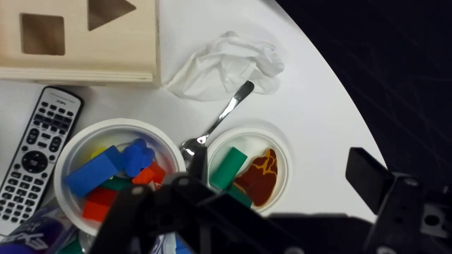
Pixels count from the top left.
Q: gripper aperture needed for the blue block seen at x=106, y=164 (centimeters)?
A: 2.9
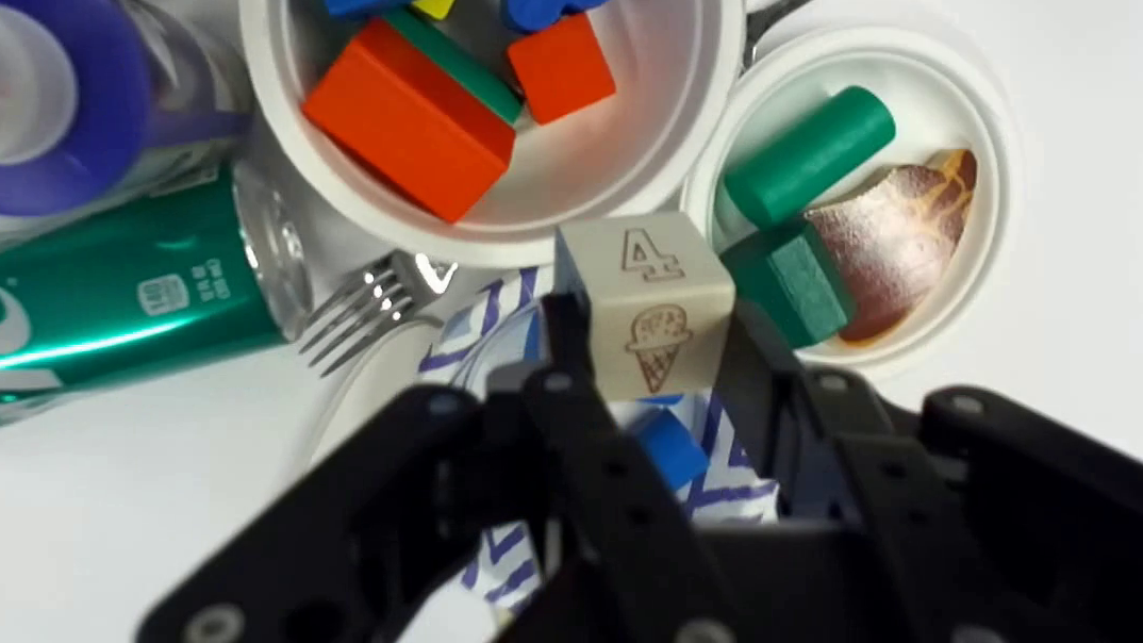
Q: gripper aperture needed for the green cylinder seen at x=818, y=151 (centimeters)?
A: 2.7
